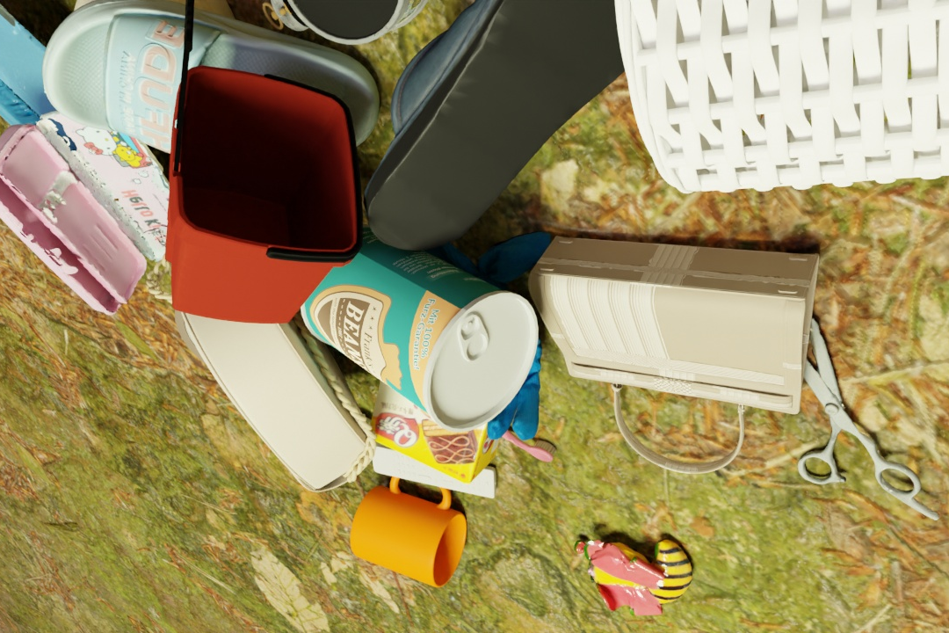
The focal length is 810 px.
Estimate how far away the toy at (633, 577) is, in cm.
72.8
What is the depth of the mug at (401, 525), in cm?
83.0
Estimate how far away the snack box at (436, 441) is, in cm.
70.7
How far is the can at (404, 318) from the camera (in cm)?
57.1
